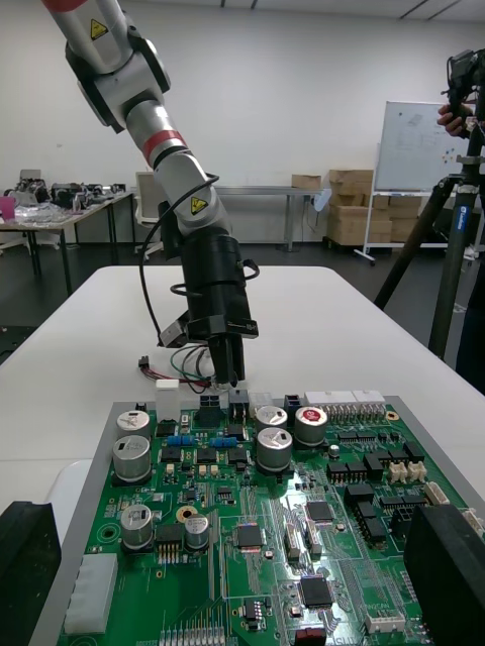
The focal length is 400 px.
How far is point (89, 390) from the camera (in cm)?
54.4
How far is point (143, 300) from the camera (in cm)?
92.0
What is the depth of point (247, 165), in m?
5.023
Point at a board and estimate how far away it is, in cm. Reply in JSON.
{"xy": [411, 146], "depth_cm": 435.5}
